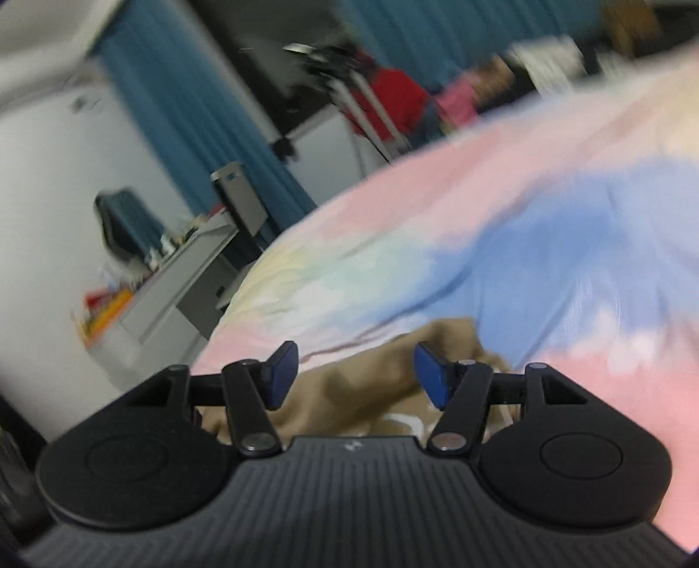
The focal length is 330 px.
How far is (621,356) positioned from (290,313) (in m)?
0.392

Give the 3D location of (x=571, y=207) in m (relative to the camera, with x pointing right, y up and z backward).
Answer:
(0.222, 0.067, -0.277)

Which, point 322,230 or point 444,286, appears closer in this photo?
point 444,286

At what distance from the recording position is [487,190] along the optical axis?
0.378 meters

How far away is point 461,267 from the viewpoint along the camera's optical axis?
0.320 m

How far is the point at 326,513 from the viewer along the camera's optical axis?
4.1cm

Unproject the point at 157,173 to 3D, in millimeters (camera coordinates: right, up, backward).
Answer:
(-1289, 652, -1771)

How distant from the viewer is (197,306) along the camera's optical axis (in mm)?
1693

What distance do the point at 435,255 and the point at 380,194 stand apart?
238 mm

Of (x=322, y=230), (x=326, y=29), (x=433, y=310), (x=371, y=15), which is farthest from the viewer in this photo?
(x=326, y=29)

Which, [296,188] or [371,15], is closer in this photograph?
[371,15]

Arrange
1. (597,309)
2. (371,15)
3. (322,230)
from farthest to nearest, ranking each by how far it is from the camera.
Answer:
(371,15) > (322,230) > (597,309)

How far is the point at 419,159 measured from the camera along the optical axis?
57.2 cm

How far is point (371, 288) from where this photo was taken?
0.387 m

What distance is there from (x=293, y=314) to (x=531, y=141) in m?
0.415

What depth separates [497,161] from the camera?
40.0 cm

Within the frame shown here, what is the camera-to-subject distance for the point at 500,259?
29.4 cm

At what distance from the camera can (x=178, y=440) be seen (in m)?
0.051

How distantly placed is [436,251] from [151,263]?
1.663 meters

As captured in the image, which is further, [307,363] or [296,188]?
[296,188]

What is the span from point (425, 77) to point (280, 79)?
887mm

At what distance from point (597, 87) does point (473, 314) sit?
1.765 ft

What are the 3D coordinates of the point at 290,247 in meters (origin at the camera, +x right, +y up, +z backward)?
(-0.127, 0.051, -0.632)
